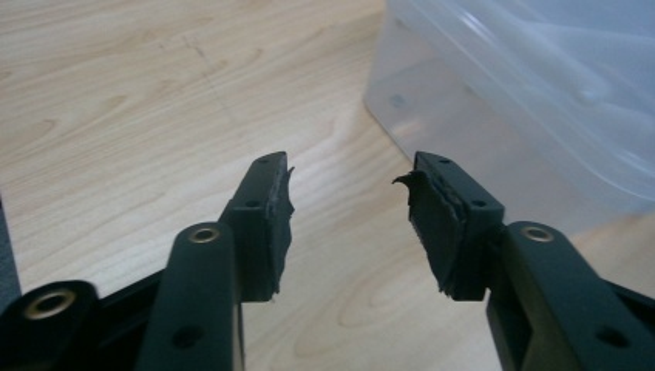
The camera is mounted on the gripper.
Comparing the surface at x=166, y=220 and the surface at x=187, y=99, the more distant object is the surface at x=187, y=99.
Comparing the surface at x=201, y=161 and the surface at x=365, y=105, the more distant object is the surface at x=365, y=105.
Comparing the surface at x=385, y=87 and the surface at x=331, y=294, the more distant object is the surface at x=385, y=87.
Along the camera's viewing axis, the surface at x=453, y=354 is 19.2 cm out.
